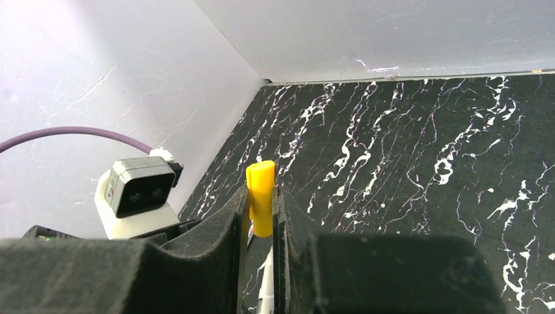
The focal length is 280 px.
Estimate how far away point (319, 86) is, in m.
0.689
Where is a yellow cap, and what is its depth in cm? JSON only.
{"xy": [260, 169], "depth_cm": 13.9}
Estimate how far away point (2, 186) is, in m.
0.539
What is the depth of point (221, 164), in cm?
75.4
